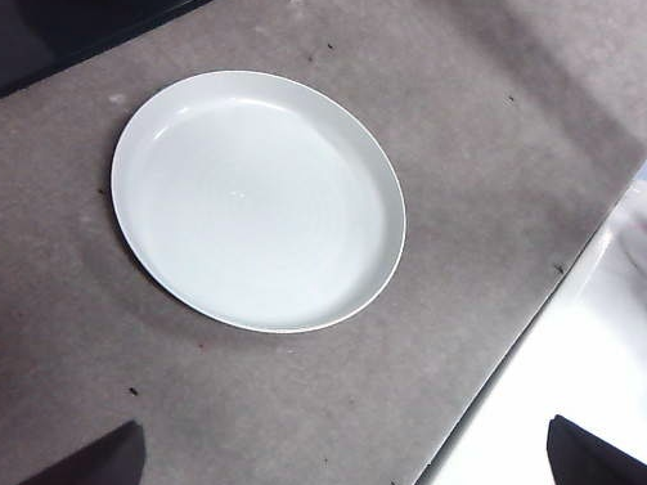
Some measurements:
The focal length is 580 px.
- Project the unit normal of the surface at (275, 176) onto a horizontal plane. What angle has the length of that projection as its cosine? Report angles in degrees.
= 89
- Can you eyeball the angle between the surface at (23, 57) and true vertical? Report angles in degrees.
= 89
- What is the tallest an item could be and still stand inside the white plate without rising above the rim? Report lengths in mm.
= 13
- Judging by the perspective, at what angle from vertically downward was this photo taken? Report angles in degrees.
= 33
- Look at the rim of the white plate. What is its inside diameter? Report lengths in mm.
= 175
